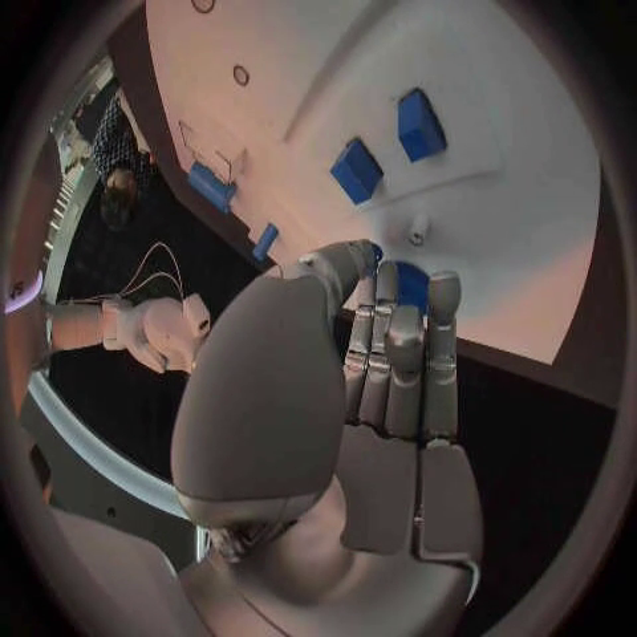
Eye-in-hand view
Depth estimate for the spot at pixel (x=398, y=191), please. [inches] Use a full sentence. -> The range from the camera to the spot at pixel (x=398, y=191) is 3.2 inches.
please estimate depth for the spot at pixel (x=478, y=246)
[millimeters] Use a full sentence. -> Seen from the camera, the spot at pixel (x=478, y=246) lies at a depth of 76 millimeters.
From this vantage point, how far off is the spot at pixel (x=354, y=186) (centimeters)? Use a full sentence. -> The spot at pixel (x=354, y=186) is at a depth of 7.7 centimeters.
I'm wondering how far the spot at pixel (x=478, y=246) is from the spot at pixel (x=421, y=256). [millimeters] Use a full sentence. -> The straight-line distance between the spot at pixel (x=421, y=256) and the spot at pixel (x=478, y=246) is 45 millimeters.
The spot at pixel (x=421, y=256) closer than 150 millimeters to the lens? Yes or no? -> Yes
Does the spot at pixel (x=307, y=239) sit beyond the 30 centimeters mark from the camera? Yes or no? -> No
